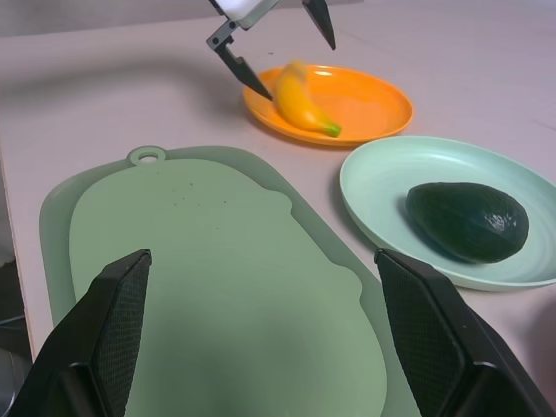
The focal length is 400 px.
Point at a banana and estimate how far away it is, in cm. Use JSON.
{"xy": [294, 104], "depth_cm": 43.4}
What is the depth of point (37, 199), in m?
0.333
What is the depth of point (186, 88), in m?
0.500
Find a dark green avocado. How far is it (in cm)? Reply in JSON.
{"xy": [474, 220], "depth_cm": 27.1}
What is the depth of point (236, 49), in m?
0.604
